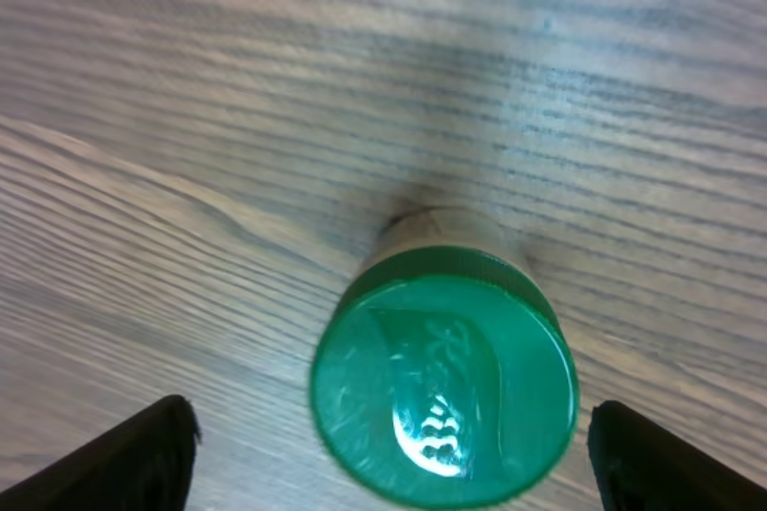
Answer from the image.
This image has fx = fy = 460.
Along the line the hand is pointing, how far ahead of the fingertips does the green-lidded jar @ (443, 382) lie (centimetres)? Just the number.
1.5
